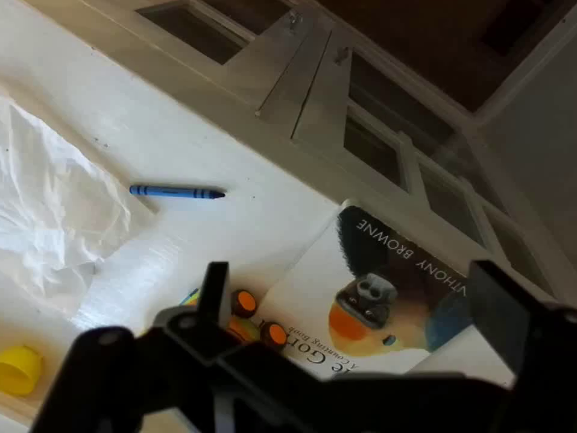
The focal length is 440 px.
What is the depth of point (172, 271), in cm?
43.9
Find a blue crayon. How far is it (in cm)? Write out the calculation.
Pixel: (142, 190)
Opposite edges: (129, 189), (224, 194)
Span in the image = √((224 - 129)² + (194 - 189)²) = 95 px
Physical span ≈ 8.6 cm
Depth = focal length · physical span / span in the image = 440 · 8.6 / 95 = 39.8 cm
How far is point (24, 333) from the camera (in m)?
0.533
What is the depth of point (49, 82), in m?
0.356
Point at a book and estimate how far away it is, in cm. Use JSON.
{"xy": [368, 302], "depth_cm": 40.0}
